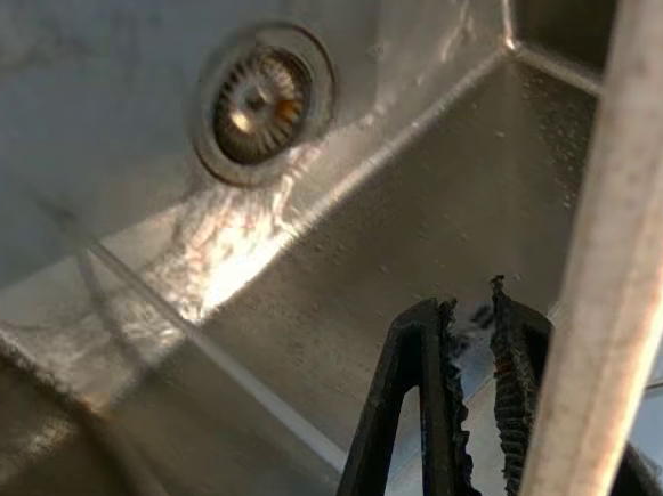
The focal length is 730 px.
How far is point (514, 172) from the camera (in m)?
0.581
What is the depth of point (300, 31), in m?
0.494
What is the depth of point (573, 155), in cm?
58.2
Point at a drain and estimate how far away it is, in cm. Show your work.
Location: (267, 82)
Endpoints: (201, 160), (318, 44)
Size in the image = sqrt((318 - 201)**2 + (160 - 44)**2) = 165 px
Real size ~ 11.5 cm
Depth = focal length * real size / size in the image = 730 * 11.5 / 165 = 50.9 cm
